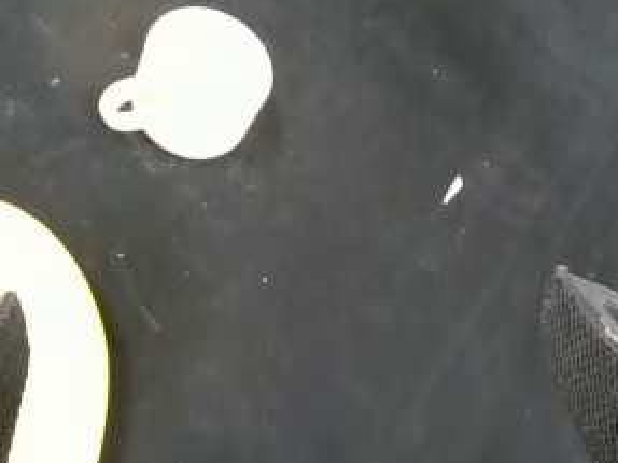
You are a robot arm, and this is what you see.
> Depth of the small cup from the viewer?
28.4 centimeters
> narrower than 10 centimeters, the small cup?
yes
